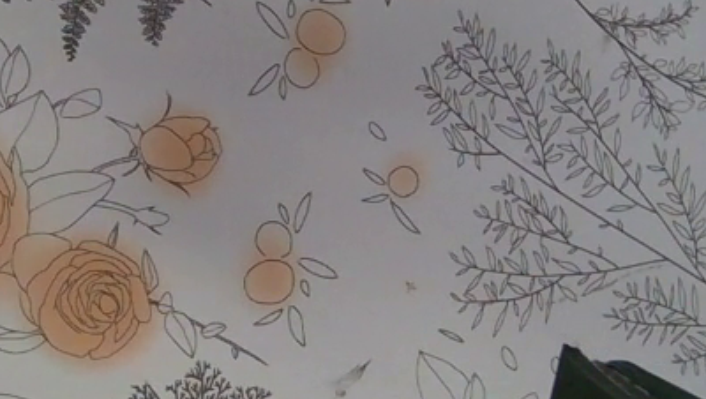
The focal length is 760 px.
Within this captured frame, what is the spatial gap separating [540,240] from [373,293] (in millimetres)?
50

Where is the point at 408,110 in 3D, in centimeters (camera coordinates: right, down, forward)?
(1.3, -2.3, 19.5)

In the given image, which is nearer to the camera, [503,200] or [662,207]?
[503,200]

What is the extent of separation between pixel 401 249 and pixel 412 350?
2.6 cm

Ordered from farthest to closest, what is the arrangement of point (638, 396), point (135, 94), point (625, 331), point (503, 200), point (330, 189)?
point (625, 331) > point (503, 200) > point (330, 189) > point (135, 94) > point (638, 396)

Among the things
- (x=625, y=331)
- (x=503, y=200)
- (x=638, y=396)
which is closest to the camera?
(x=638, y=396)

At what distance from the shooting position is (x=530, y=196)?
0.699 ft

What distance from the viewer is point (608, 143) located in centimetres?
22.2

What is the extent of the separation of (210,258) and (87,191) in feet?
0.109

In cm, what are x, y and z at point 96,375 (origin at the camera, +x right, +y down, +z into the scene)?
(-5.8, 4.0, 16.8)

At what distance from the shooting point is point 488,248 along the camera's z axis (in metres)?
0.209

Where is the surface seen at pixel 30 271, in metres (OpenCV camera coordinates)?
(-0.071, 0.016, 0.160)

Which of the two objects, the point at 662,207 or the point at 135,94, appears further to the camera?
the point at 662,207

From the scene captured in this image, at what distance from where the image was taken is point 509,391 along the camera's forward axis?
216mm

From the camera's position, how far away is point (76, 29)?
159mm

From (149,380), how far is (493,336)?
91 mm

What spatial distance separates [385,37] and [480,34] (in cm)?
2.7

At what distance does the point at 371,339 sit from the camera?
197mm

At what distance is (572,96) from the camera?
21.6 centimetres

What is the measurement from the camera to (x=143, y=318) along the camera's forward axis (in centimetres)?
17.2

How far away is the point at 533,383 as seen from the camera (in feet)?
0.717

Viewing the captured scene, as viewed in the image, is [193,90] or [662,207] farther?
[662,207]

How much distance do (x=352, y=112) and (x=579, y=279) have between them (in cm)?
8.1
